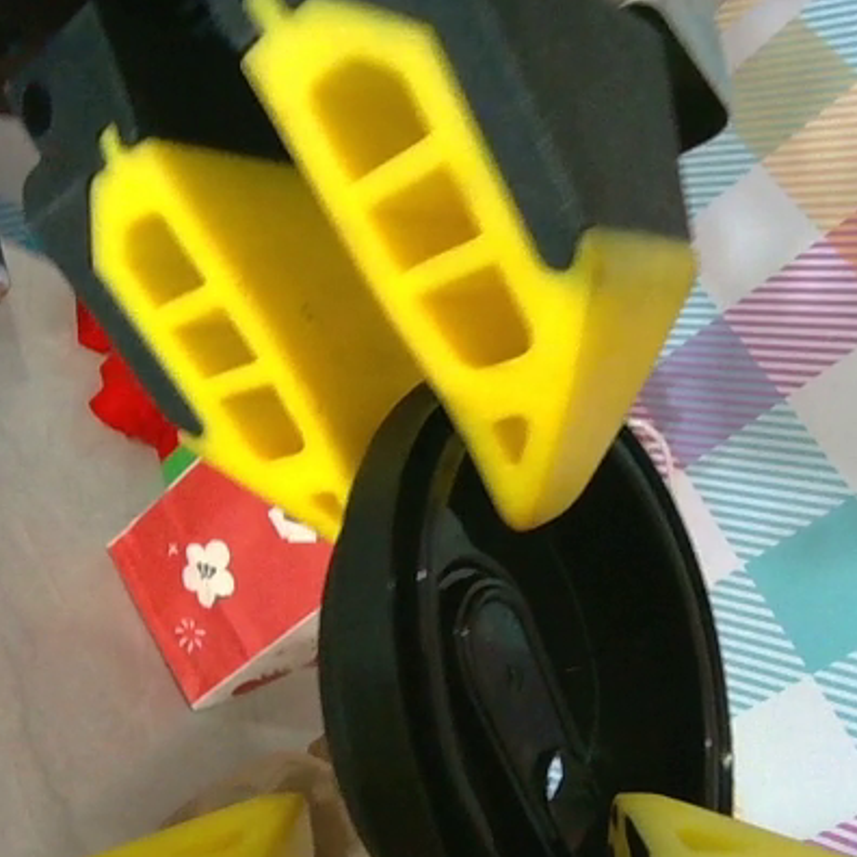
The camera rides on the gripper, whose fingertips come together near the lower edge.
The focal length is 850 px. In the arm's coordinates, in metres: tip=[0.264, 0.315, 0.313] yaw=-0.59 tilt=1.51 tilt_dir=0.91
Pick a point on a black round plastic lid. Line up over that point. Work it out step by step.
Black round plastic lid: pixel (505, 713)
Spot straight below the gripper: (462, 840)
Offset right in the image ≈ 0.007 m
Offset up in the image ≈ 0.022 m
Image right, in the arm's axes = (cos(yaw), sin(yaw)) = (cos(-0.59), sin(-0.59)) = (0.831, -0.556)
Image up, in the arm's axes = (-sin(yaw), cos(yaw)) = (0.556, 0.831)
Move = offset right * image right + offset up * image up = 0.007 * (0.831, -0.556) + 0.022 * (0.556, 0.831) = (0.018, 0.014) m
Target = tip + move = (0.264, 0.315) + (0.018, 0.014) = (0.282, 0.329) m
Length of the move = sqrt(0.018^2 + 0.014^2) = 0.023 m
Already lined up (within 0.02 m)? 0.023 >= 0.02, so no
